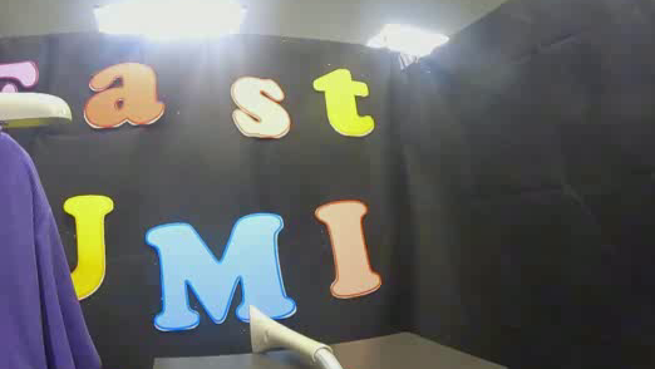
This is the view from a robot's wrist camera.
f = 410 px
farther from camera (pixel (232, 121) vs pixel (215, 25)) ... Pixel (215, 25).
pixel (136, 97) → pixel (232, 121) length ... 29.1 centimeters.
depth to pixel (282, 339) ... 67.1 centimeters.
